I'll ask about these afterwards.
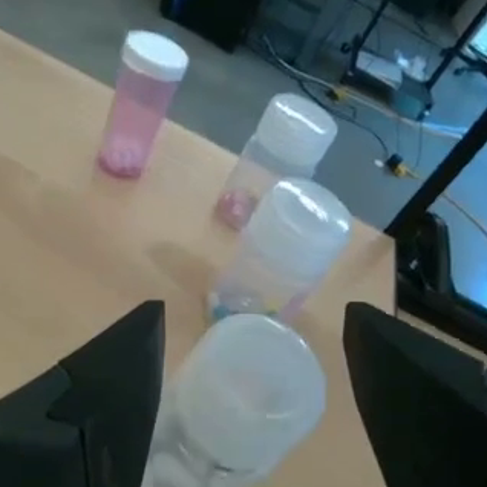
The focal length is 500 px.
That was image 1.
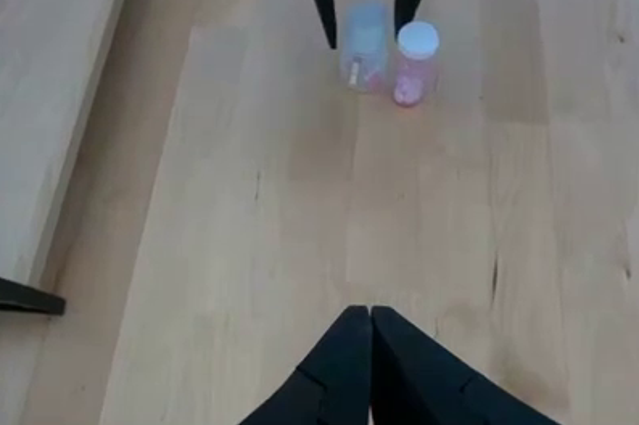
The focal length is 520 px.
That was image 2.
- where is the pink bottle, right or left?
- Right
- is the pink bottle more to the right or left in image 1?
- Left
